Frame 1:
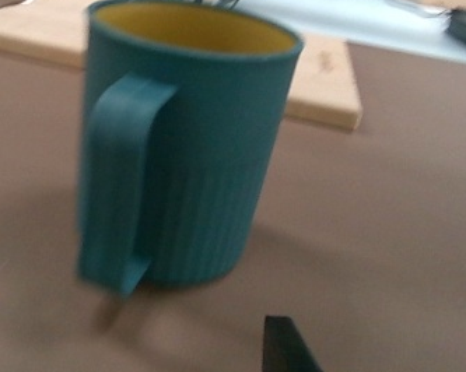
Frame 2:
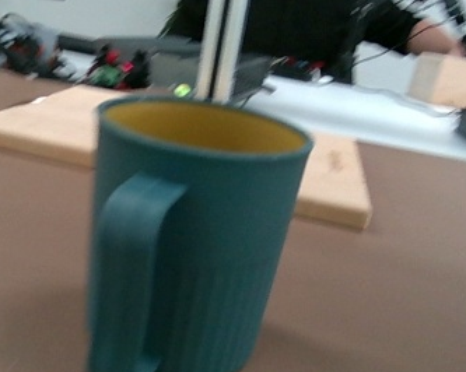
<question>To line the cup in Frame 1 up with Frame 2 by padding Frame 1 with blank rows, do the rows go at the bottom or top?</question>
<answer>Top</answer>
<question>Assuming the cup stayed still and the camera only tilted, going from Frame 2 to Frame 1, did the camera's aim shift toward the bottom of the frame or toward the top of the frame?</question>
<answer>Toward the bottom of the frame</answer>
